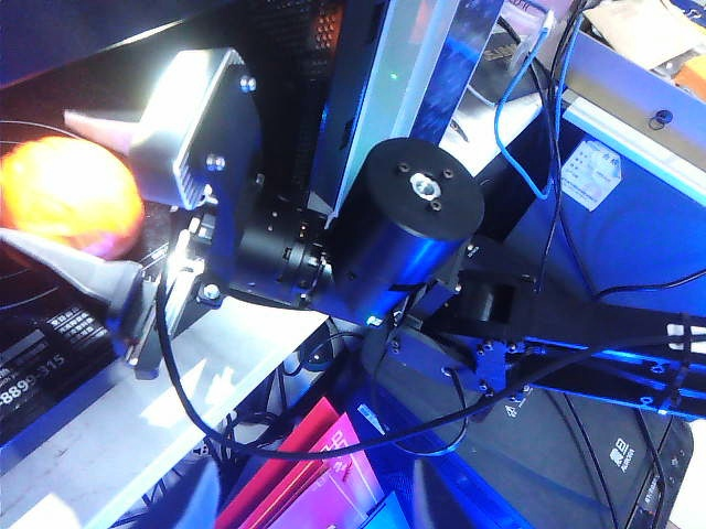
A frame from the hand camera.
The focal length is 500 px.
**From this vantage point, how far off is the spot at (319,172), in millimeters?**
I'd say 360 mm.

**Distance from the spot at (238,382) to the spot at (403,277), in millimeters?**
Close to 195 mm.

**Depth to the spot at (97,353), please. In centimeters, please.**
Looks like 29.4 cm.

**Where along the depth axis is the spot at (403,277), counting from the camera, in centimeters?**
About 24.2 cm.

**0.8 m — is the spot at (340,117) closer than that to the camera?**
yes

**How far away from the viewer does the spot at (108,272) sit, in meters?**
Looks like 0.240 m.

